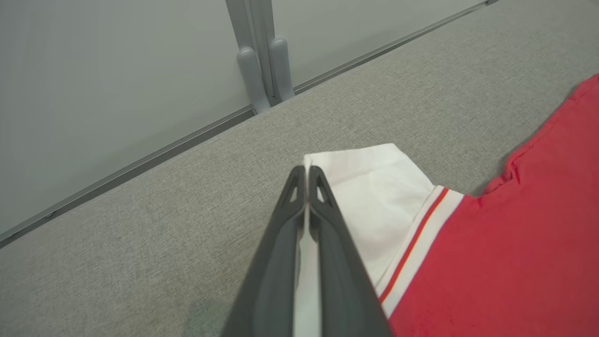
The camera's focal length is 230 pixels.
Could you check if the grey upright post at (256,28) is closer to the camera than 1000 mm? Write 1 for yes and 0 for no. 1
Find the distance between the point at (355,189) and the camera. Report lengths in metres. roughly 0.181 m
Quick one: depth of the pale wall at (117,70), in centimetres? roughly 35.0 cm
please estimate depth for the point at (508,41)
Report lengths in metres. roughly 0.304 m
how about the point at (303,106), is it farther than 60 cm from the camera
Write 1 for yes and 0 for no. 0
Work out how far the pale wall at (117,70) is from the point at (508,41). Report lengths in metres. roughly 0.580 m
